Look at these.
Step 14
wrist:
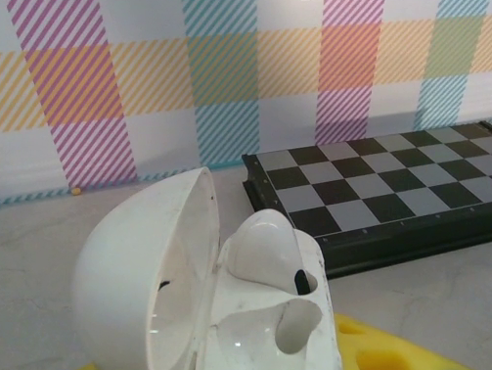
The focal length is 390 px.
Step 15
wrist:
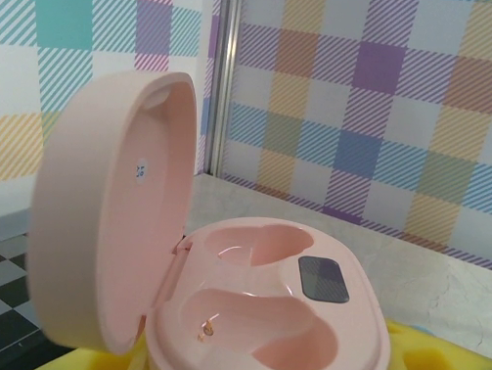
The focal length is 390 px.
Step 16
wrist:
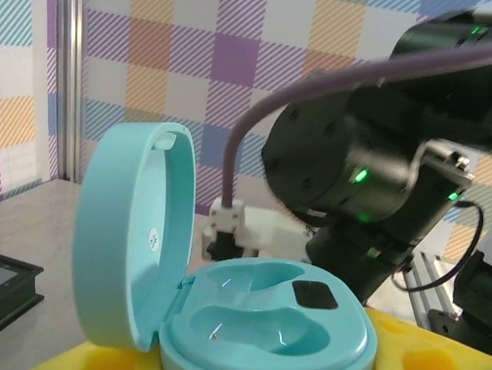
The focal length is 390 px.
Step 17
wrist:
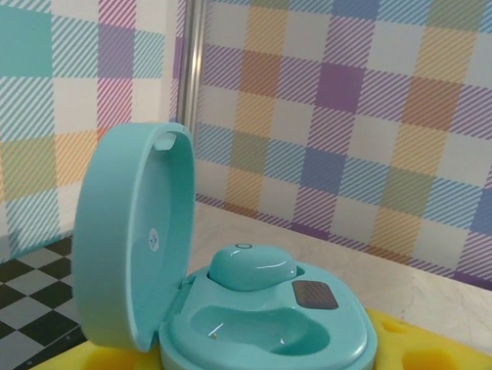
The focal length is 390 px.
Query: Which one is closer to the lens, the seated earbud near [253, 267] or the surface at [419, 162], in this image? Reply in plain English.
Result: Of the surface at [419, 162] and the seated earbud near [253, 267], the one nearer the lens is the seated earbud near [253, 267].
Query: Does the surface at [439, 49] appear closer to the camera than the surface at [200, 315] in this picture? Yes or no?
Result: no
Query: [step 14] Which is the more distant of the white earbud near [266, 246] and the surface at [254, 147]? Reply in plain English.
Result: In terms of distance to the camera, between the white earbud near [266, 246] and the surface at [254, 147] the larger belongs to the surface at [254, 147].
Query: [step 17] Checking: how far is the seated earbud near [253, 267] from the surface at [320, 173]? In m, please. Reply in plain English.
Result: The actual distance between the seated earbud near [253, 267] and the surface at [320, 173] is close to 0.756 meters.
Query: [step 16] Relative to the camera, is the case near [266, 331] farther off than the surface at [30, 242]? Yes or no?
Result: no
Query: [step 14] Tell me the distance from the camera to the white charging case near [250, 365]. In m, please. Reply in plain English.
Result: Seen from the camera, the white charging case near [250, 365] lies at a depth of 0.055 meters.
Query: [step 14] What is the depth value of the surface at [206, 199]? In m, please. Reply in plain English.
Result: The range from the camera to the surface at [206, 199] is 0.076 meters.
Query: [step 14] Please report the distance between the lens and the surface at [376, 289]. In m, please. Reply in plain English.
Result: The scene depth at the surface at [376, 289] is 0.344 meters.
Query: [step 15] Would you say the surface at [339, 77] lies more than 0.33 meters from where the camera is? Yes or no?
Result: yes
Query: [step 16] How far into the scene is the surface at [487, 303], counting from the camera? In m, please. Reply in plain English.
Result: The distance from the camera to the surface at [487, 303] comes out to 0.399 meters.
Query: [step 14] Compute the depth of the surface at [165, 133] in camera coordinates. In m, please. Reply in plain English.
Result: The surface at [165, 133] has a depth from the camera of 0.516 meters.
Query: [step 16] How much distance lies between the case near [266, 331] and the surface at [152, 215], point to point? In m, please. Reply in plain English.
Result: The direct distance between the case near [266, 331] and the surface at [152, 215] works out to 0.037 meters.
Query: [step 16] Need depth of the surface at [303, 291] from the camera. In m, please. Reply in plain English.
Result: The surface at [303, 291] has a depth from the camera of 0.080 meters.
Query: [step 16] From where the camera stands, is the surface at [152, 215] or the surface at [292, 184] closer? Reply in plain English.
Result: In the depth comparison of the surface at [152, 215] and the surface at [292, 184], the closer one is the surface at [152, 215].
